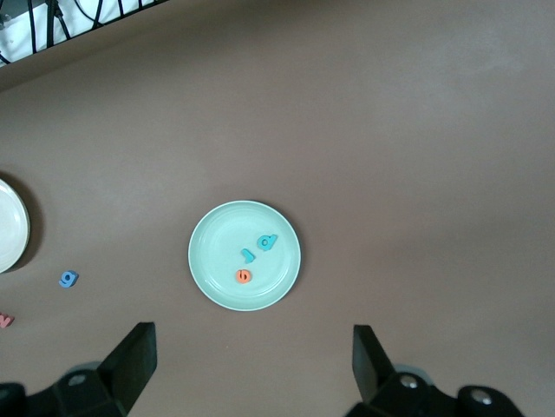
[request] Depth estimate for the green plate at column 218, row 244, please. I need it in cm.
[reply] 60.8 centimeters
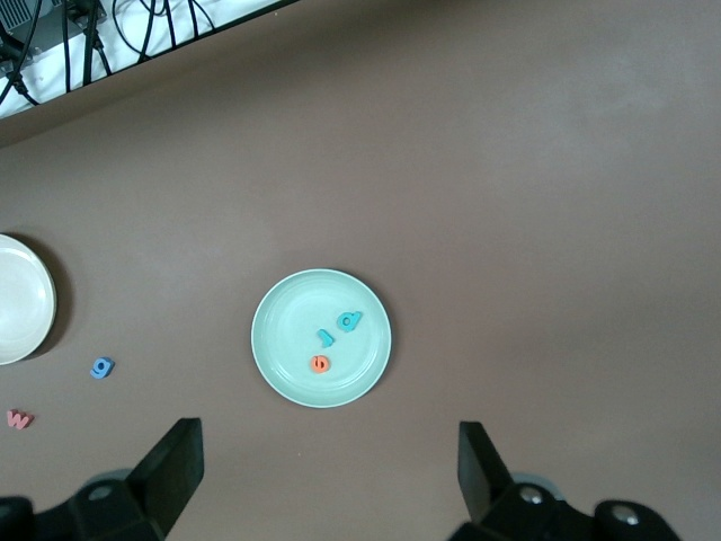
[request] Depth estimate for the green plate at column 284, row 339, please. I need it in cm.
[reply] 63.6 centimeters
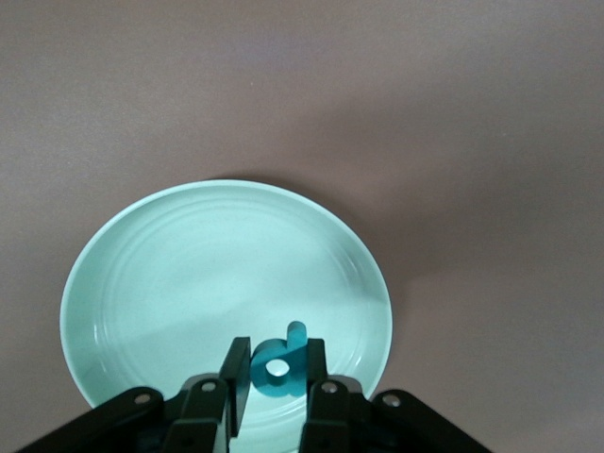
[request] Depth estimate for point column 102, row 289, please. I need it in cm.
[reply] 21.9 centimeters
